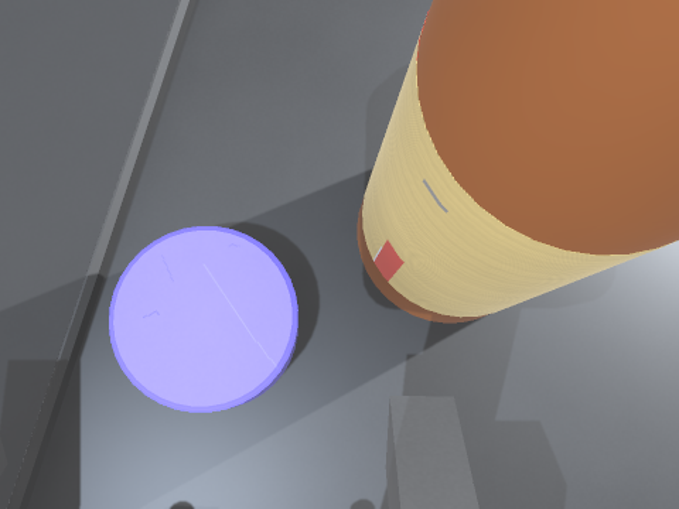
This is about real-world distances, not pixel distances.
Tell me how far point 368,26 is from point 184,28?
4.8 cm

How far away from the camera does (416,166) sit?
0.309 ft

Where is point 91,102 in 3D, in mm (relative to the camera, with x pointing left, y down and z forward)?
(59, -36, 163)

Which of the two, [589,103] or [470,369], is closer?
[589,103]

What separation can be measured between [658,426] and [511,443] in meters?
0.037

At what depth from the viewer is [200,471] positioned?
0.514 feet

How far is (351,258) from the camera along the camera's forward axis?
16.8 cm

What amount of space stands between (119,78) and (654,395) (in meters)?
0.151

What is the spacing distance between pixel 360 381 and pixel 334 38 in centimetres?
8.9

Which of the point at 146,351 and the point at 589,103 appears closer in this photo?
the point at 589,103

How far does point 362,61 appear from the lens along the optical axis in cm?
17.9

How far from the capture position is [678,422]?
166 mm

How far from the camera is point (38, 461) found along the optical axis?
15.1 cm

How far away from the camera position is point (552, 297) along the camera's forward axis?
0.170 m

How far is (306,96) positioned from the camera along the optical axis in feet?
0.577

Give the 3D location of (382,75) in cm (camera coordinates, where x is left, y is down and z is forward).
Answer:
(-1.1, -4.7, 17.8)

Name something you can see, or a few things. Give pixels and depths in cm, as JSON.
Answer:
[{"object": "cylinder", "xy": [204, 320], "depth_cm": 13.7}, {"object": "bottle", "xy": [573, 142], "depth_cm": 6.3}]

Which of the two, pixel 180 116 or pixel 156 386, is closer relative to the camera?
pixel 156 386
